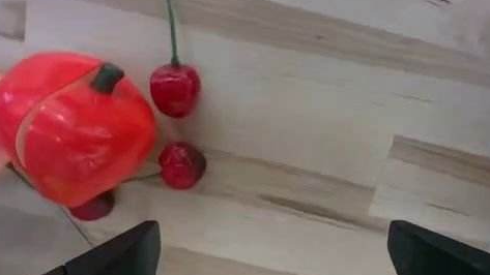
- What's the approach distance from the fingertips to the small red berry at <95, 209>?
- Still 2.1 inches.
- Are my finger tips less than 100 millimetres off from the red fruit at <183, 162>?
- Yes.
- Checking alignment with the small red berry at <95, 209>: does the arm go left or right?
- Confirmed: left.
